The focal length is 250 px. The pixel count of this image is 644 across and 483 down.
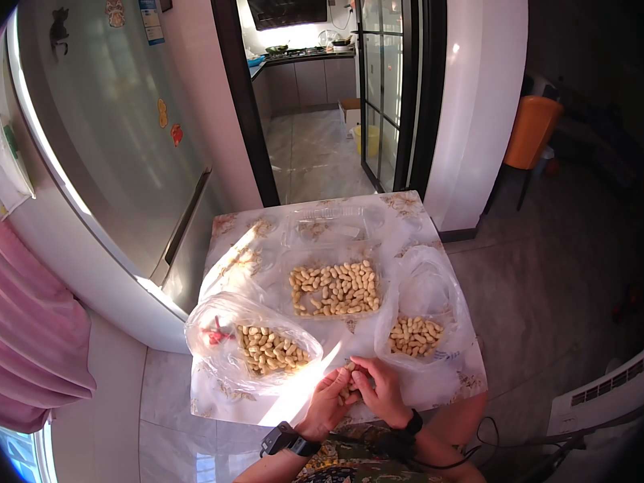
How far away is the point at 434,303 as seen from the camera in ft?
1.623

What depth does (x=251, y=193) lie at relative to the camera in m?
1.018

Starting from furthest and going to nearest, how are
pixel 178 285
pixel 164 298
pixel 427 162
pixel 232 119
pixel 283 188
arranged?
pixel 283 188, pixel 427 162, pixel 232 119, pixel 178 285, pixel 164 298

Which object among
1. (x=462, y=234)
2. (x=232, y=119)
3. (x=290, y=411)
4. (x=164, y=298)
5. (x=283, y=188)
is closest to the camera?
(x=290, y=411)

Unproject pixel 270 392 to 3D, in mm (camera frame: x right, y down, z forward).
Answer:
(-92, 280, 386)

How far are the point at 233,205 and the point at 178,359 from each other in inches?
31.97

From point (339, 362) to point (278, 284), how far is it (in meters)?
0.224

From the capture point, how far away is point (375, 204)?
707 mm

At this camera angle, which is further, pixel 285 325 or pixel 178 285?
pixel 178 285

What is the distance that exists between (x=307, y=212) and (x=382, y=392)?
0.509 metres

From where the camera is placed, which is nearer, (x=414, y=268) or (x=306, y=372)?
(x=306, y=372)

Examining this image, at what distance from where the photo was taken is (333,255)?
607mm

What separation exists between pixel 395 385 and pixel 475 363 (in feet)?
0.663

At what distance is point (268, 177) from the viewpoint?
1.021 m

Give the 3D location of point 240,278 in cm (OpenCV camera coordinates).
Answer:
(-17.7, 8.2, 51.5)

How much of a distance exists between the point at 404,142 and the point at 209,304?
1.016m

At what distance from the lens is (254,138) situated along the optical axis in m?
0.858

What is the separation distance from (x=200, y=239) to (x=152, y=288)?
22.7 centimetres

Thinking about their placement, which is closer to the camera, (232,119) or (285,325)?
(285,325)

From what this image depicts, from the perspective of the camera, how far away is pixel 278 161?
194.0 cm

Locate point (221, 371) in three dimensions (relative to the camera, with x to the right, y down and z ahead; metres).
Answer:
(-0.193, 0.254, 0.400)

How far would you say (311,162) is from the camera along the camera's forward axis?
191.0 centimetres

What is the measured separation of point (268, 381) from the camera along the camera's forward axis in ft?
1.268
